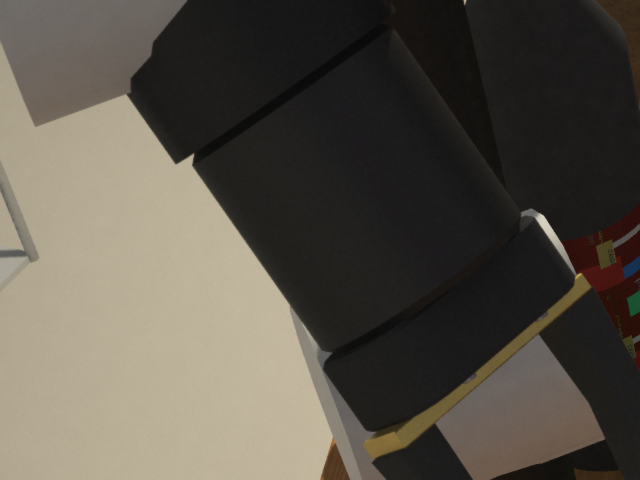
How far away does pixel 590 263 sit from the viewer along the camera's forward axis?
1.133m

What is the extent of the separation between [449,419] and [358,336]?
29.7 centimetres

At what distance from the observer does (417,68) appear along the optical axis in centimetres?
70.8

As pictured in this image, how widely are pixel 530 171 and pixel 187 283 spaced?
152.0 cm

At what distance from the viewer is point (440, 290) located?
68.9 cm

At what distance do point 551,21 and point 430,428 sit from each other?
0.407 m

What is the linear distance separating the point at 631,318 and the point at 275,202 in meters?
0.500

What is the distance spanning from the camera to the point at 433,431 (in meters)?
0.702

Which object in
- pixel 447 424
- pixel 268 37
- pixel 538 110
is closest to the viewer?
pixel 268 37

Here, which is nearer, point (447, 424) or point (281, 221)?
point (281, 221)

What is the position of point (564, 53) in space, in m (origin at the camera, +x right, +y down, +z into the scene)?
(0.111, -0.085, 1.074)

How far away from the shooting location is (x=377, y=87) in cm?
68.9

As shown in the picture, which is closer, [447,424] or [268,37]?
[268,37]

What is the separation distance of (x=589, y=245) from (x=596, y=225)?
0.011 m

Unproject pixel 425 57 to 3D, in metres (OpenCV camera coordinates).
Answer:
(0.040, -0.069, 0.889)

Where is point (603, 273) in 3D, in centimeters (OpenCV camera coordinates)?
(13.7, 1.6, 113.8)

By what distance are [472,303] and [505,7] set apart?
0.390 meters

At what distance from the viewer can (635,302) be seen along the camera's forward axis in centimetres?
115.7

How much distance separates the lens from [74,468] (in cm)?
240.3

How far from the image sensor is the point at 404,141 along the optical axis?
2.260 ft

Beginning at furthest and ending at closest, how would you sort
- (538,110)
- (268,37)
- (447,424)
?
(538,110) → (447,424) → (268,37)

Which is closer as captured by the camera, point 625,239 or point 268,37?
point 268,37

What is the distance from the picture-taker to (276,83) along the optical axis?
67.8 centimetres
